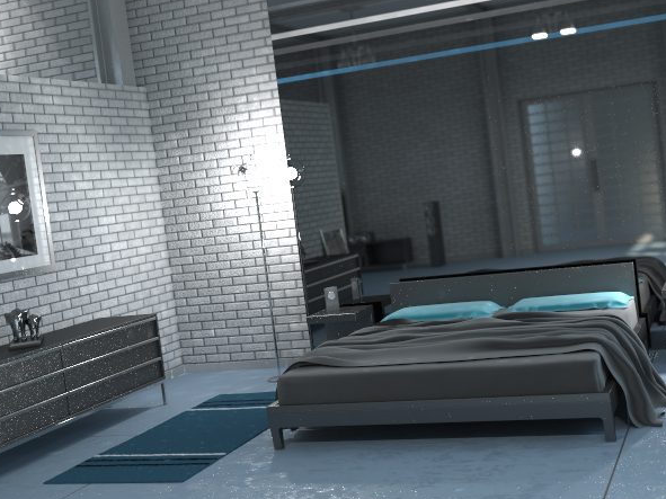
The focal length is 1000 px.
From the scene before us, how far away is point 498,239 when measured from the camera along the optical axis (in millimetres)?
7482

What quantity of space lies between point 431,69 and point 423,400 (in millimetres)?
3111

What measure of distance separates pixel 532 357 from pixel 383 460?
3.13ft

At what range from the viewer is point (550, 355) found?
526cm

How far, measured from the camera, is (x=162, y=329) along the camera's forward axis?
8.55 m

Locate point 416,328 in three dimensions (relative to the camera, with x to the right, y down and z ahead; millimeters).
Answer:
(539, 509, 6441)

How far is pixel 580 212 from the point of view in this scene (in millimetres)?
7233

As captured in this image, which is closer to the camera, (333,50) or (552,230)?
(552,230)

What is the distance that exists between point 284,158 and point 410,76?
1305 millimetres

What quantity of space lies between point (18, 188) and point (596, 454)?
14.2ft

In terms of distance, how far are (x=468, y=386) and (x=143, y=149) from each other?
4.30 meters

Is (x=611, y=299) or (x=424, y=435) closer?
(x=424, y=435)

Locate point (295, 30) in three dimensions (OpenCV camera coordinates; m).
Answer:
(-0.29, -1.73, 7.92)

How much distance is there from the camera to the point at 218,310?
28.2 ft

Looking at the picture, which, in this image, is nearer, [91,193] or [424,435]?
[424,435]

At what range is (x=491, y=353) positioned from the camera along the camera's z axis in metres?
5.49

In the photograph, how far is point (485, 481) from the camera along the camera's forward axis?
465cm

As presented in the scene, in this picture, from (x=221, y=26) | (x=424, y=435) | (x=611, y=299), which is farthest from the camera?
(x=221, y=26)

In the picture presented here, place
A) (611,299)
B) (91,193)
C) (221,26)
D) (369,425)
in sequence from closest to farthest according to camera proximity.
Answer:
(369,425)
(611,299)
(91,193)
(221,26)

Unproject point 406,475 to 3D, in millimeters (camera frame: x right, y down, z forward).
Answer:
(360, 1109, 4898)

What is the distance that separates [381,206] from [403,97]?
34.0 inches

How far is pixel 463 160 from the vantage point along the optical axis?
24.7ft

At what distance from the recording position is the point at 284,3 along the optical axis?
7.93 meters
